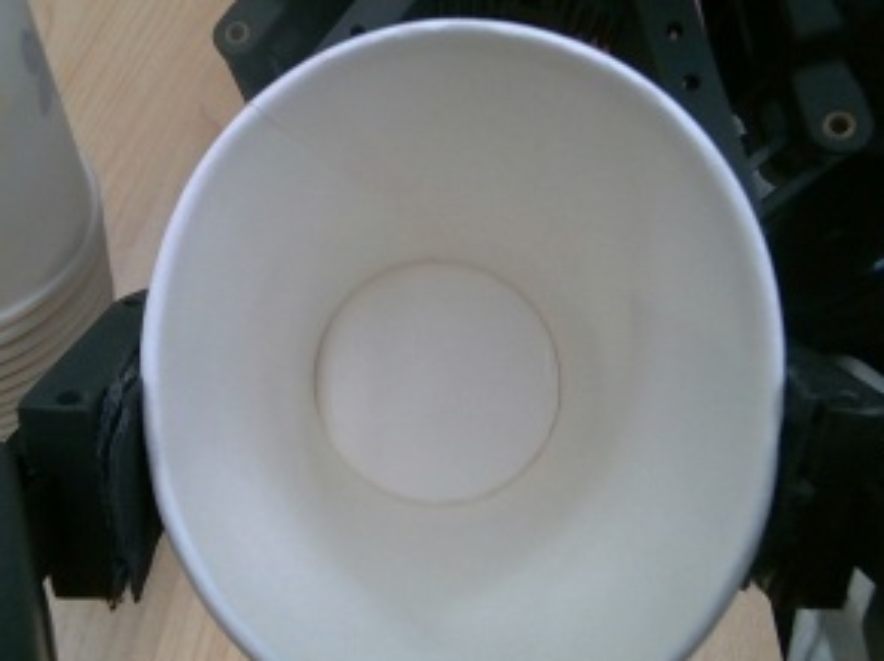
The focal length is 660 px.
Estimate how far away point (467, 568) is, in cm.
8.7
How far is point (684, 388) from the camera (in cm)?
8.1
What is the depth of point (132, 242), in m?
0.27
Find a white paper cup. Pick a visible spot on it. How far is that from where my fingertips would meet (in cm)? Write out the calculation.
Where the fingertips would meet: at (409, 329), depth ~ 11.2 cm
White paper cup: at (464, 324), depth ~ 11.1 cm
Ahead = object depth - fingertip depth = 11.1 - 11.2 = -0.1 cm
Right of the fingertips ~ 0.9 cm
Down from the fingertips ~ -0.1 cm
Distance = sqrt(ahead**2 + right**2 + down**2) = sqrt((-0.1)**2 + 0.9**2 + (-0.1)**2) = 0.9 cm
